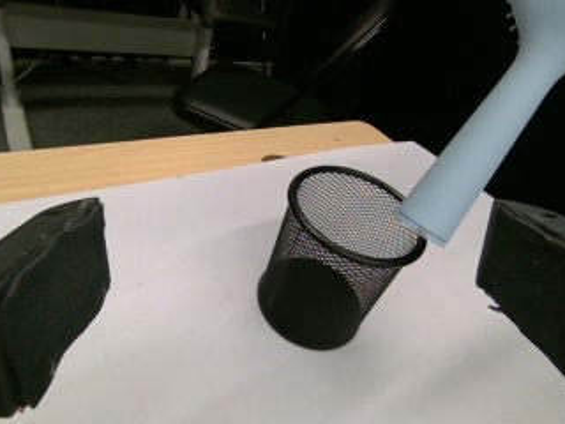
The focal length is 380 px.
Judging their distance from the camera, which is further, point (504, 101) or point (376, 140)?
point (376, 140)

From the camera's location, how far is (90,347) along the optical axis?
226 millimetres

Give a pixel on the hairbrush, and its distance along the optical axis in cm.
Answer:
[504,115], 18.4 cm

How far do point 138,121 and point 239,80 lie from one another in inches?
26.56

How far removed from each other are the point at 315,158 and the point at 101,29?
1.381 metres

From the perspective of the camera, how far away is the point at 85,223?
80mm

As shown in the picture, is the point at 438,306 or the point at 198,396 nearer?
the point at 198,396

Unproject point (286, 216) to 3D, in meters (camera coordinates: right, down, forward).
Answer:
(0.003, 0.003, 0.243)

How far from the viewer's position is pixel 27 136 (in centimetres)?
128.8

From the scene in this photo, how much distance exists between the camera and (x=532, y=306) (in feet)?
0.264

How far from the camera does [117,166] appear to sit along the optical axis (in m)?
0.392

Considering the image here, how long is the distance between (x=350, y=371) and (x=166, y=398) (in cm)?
12.4

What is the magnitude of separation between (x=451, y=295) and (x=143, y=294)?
0.269 m

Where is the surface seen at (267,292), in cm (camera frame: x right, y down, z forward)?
(-1.1, 5.7, 27.2)

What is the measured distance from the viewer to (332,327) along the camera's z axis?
0.839ft

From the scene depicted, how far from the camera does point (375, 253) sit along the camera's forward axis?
285 millimetres

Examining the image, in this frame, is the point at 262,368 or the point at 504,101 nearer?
the point at 504,101

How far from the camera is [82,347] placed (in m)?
0.225
